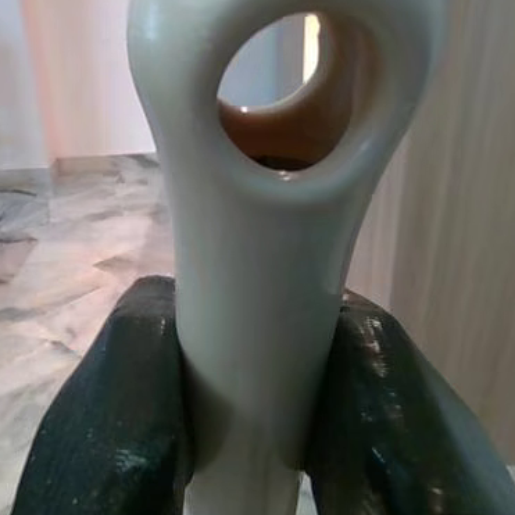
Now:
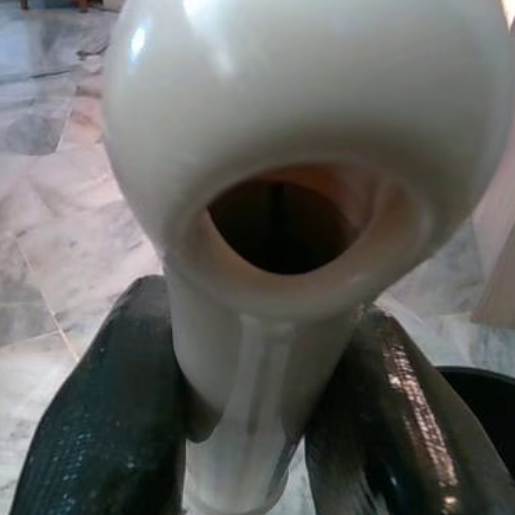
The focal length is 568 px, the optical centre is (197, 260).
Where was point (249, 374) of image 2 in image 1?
moved
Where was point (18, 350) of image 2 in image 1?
out of view
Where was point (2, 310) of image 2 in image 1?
out of view
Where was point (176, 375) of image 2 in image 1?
on the gripper
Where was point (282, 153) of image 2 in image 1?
moved
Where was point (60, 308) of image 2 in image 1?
out of view
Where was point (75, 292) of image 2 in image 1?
out of view
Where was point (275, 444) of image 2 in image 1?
on the gripper
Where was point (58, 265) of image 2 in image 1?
out of view
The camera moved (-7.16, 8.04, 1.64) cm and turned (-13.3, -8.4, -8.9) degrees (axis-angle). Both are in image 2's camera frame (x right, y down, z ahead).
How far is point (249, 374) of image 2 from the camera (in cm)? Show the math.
Same point in image 1: it moved, so can't triangulate
Depth ≈ 6.7 cm
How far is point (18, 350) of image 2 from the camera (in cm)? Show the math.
Same point in image 1: out of view, so can't triangulate
Depth ≈ 99.9 cm
